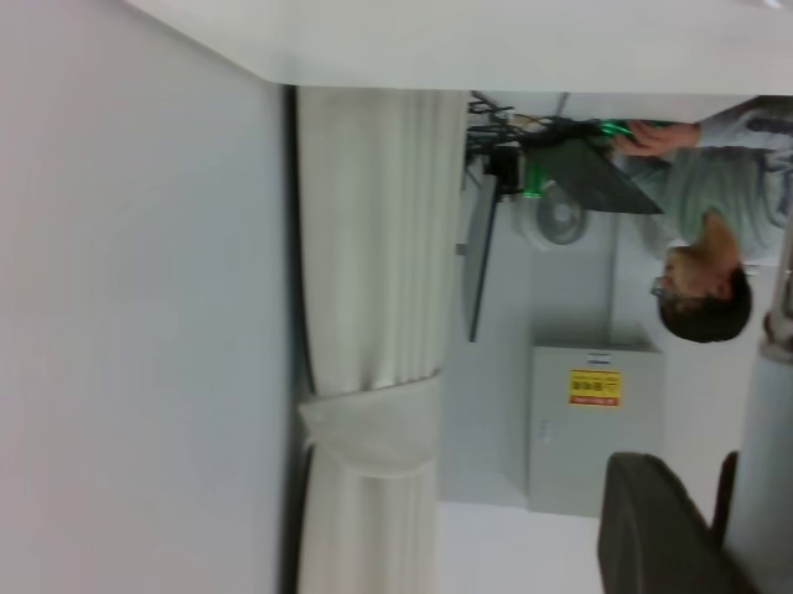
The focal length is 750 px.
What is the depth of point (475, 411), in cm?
365.3
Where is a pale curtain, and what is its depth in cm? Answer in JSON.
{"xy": [373, 322], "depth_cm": 83.7}
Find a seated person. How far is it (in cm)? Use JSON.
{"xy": [713, 246], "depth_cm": 213.0}
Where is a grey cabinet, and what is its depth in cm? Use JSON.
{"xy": [594, 426], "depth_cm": 355.7}
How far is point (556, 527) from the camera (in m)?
3.68
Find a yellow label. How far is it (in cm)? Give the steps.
Pixel: (595, 387)
Opposite edges: (568, 387), (621, 387)
Span in the image = 621 - 568 = 53 px
Physical span ≈ 24.1 cm
Depth = focal length * physical span / span in the image = 750 * 24.1 / 53 = 341.0 cm
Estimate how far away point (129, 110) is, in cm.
48.3
